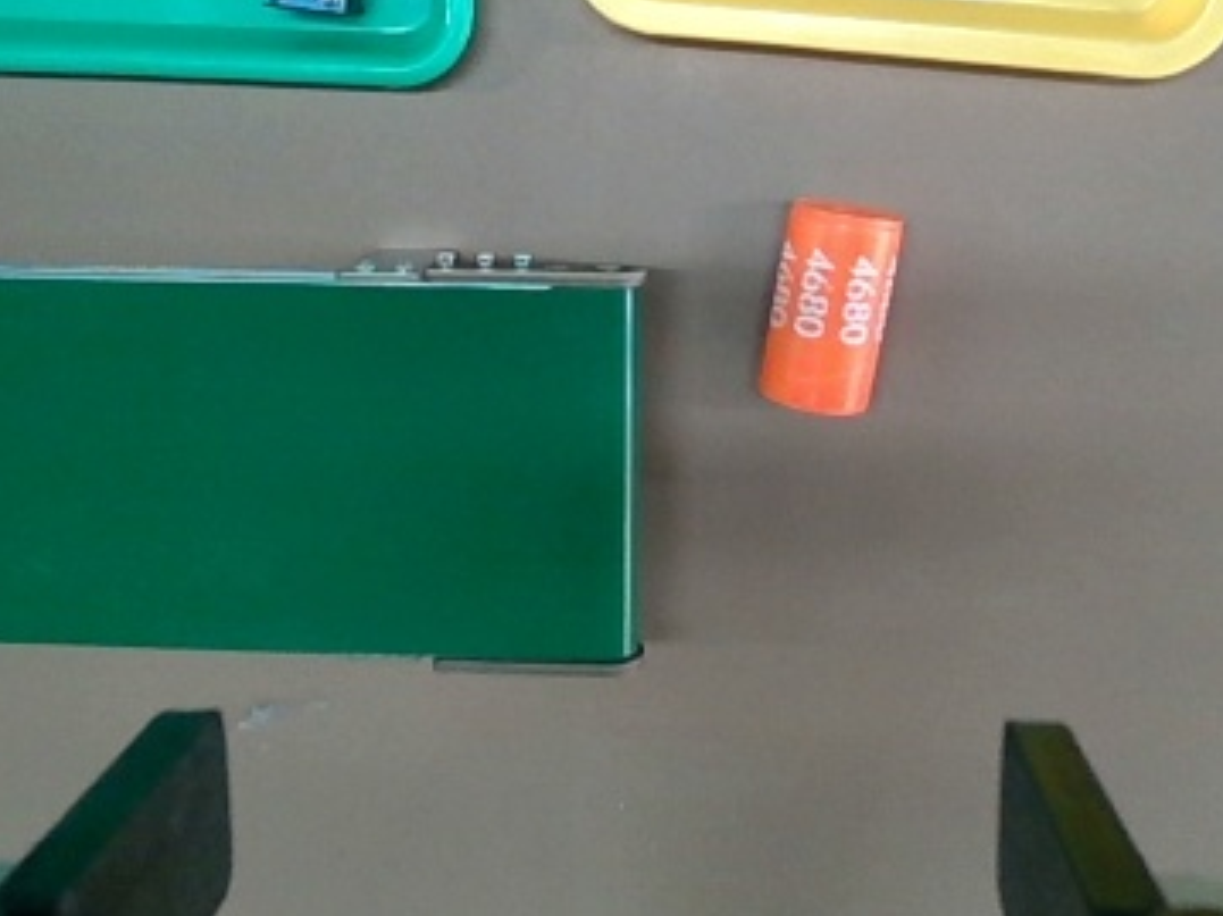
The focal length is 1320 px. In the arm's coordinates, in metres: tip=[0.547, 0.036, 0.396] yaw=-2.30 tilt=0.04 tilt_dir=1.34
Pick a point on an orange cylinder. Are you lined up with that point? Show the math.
Orange cylinder: pixel (836, 250)
Spot straight below the gripper: (716, 285)
Error right in the image ≈ 0.049 m
Error up in the image ≈ 0.019 m
Image right, in the arm's axes = (cos(yaw), sin(yaw)) = (cos(-2.30), sin(-2.30)) = (-0.666, -0.746)
Image up, in the arm's axes = (-sin(yaw), cos(yaw)) = (0.746, -0.666)
Move = error right · image right + error up · image up = 0.049 · (-0.666, -0.746) + 0.019 · (0.746, -0.666) = (-0.018, -0.049) m
New position = tip + move = (0.547, 0.036) + (-0.018, -0.049) = (0.529, -0.013) m
Length of the move = √((-0.018)² + (-0.049)²) = 0.052 m
Lined up (within 0.02 m)? 0.052 ≥ 0.02, so no
